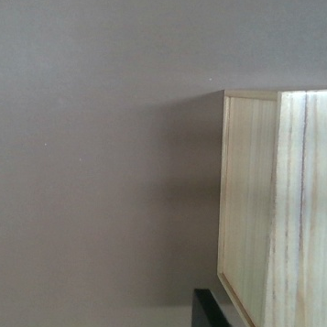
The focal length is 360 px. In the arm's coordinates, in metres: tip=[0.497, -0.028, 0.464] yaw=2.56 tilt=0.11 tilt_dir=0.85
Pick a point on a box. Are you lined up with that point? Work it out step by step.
Box: at (313, 217)
Spot straight below the gripper: (109, 157)
Offset right in the picture ~ 0.250 m
Offset up in the picture ~ -0.047 m
Picture right, in the arm's axes = (cos(yaw), sin(yaw)) = (cos(2.56), sin(2.56)) = (-0.836, 0.549)
Picture up, in the arm's axes = (-sin(yaw), cos(yaw)) = (-0.549, -0.836)
Move = offset right * picture right + offset up * picture up = 0.250 * (-0.836, 0.549) + (-0.047) * (-0.549, -0.836) = (-0.183, 0.177) m
Goal = tip + move = (0.497, -0.028) + (-0.183, 0.177) = (0.314, 0.149) m
Length of the move = sqrt((-0.183)**2 + 0.177**2) = 0.255 m
Lined up (within 0.02 m)? 0.255 >= 0.02, so no
